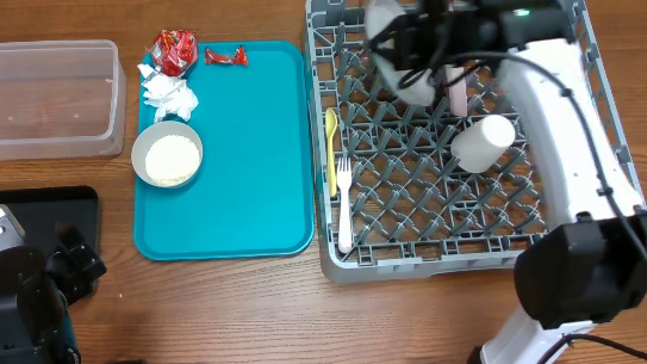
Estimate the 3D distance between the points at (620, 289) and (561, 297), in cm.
5.4
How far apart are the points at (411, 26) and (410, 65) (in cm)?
4.6
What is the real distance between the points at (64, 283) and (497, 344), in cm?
49.6
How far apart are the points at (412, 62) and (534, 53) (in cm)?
18.0
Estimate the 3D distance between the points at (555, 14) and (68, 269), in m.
0.546
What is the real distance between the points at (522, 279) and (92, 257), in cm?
44.0
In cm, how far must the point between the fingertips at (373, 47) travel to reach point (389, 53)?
3.5
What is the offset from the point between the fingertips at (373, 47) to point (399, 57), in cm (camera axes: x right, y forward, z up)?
1.6, -9.5, -3.4
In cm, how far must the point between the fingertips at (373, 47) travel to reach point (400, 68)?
10.5
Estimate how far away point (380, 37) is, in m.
0.739
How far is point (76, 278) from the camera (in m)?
0.568
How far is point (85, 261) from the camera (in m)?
0.588
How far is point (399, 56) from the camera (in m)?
0.670
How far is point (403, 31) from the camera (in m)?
0.656
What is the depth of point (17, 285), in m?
0.424
